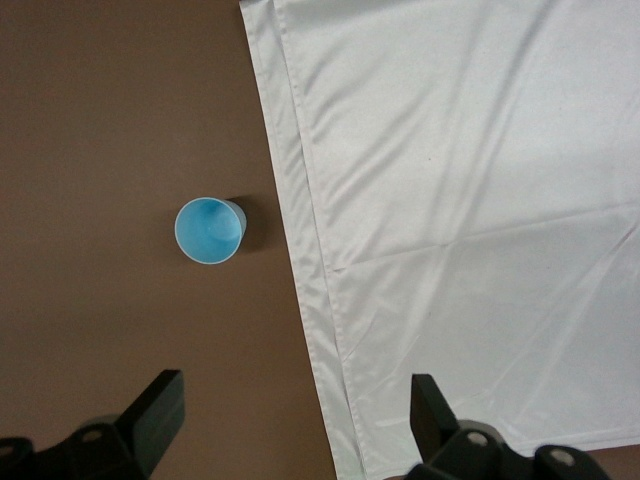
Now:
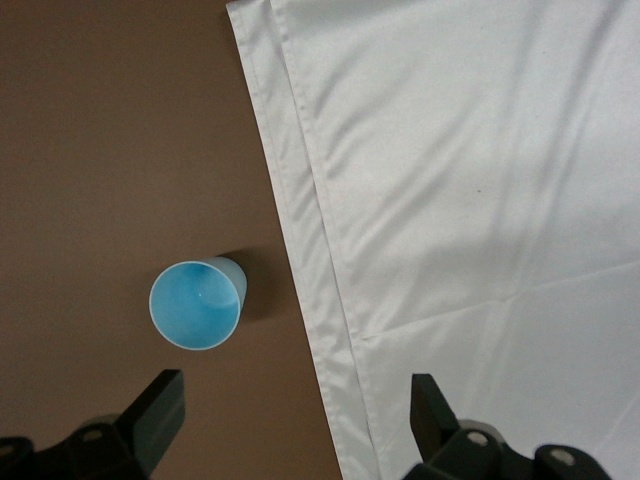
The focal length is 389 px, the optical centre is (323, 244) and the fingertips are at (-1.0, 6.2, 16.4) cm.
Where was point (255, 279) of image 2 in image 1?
[253, 220]
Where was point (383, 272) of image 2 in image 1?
[352, 219]
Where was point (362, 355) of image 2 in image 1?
[333, 283]
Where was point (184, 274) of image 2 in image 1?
[200, 209]
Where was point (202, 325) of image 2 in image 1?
[211, 249]
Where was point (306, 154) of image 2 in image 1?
[296, 123]
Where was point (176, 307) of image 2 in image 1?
[193, 236]
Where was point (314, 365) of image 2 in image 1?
[296, 289]
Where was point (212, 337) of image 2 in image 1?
[219, 256]
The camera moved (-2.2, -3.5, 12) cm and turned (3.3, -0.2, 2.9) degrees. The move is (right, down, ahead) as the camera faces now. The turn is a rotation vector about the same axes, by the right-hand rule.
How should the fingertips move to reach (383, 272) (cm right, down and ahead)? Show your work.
Match in image 1: (352, 219)
Lens distortion: small
With the camera's turn undone = (352, 219) rotated by (-3.3, 0.2, -2.9) degrees = (353, 240)
Disparity in y = 240 - 272 = -32 px
Pixels from centre = 240 - 244 = -4 px
Depth = (focal length · move down - pixels from centre · move ahead) / disparity = (389 · (-3.5) - (-4) · 12) / (-32) = (-1361.5 - (-48)) / (-32) = -1313.5 / (-32) = 41.0 cm
Right of the camera = (x - centre x) · depth / focal length = (383 - 323) · 41.0 / 389 = 6.3 cm
Down from the camera = (y - centre y) · depth / focal length = (272 - 244) · 41.0 / 389 = 3.0 cm
Offset = (right, down, depth) - fingertips = (6.3, 3.0, 41.0) - (-1.0, 6.2, 16.4) = (7.3, -3.2, 24.6) cm
Would the fingertips close on that exact spot? no
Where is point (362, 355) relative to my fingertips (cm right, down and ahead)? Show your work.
Match in image 1: (333, 283)
Lens distortion: small
With the camera's turn undone = (333, 283) rotated by (-3.3, 0.2, -2.9) degrees = (337, 305)
Disparity in y = 305 - 355 = -50 px
Pixels from centre = 305 - 244 = 61 px
Depth = (focal length · move down - pixels from centre · move ahead) / disparity = (389 · (-3.5) - 61 · 12) / (-50) = (-1361.5 - 732) / (-50) = -2093.5 / (-50) = 41.9 cm
Right of the camera = (x - centre x) · depth / focal length = (362 - 323) · 41.9 / 389 = 4.2 cm
Down from the camera = (y - centre y) · depth / focal length = (355 - 244) · 41.9 / 389 = 12.0 cm
Offset = (right, down, depth) - fingertips = (4.2, 12.0, 41.9) - (-1.0, 6.2, 16.4) = (5.2, 5.8, 25.5) cm
Would the fingertips close on that exact spot? no
